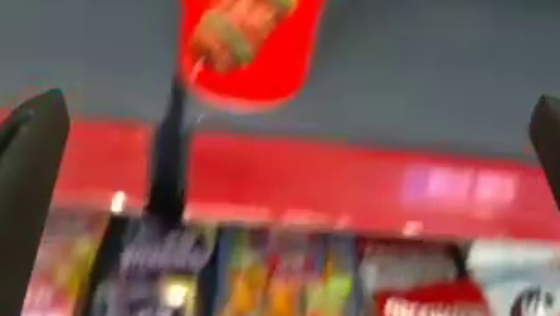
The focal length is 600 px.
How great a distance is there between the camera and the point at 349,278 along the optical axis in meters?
0.657

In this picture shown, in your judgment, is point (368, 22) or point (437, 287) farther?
point (437, 287)

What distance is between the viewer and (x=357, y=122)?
0.892ft

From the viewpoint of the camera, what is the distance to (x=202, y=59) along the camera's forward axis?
26.0 cm

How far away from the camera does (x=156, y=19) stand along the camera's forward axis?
307 mm

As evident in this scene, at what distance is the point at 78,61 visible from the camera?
0.896 feet

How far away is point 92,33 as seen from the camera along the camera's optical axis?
29.0cm

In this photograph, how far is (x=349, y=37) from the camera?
327 millimetres

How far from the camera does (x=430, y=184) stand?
27.1 cm

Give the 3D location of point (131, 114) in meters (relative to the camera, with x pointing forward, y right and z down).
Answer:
(0.255, -0.064, -0.019)

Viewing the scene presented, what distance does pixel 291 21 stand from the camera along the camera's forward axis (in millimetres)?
241

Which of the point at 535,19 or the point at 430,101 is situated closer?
the point at 430,101

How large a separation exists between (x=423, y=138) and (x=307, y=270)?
15.74 inches

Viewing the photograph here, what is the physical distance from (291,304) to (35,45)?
419mm

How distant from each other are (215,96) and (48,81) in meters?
0.073

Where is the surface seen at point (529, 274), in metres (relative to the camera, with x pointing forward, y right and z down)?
(0.699, 0.283, 0.132)

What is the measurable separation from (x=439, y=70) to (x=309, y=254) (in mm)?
379

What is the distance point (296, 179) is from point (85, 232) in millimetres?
446

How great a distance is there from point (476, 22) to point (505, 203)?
0.134m

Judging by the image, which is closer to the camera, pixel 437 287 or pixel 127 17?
pixel 127 17

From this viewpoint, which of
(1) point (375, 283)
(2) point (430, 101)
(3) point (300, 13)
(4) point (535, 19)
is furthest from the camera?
(1) point (375, 283)

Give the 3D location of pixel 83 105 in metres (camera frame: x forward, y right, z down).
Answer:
(0.252, -0.084, -0.022)

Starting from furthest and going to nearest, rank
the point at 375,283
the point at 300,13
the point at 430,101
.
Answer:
the point at 375,283
the point at 430,101
the point at 300,13
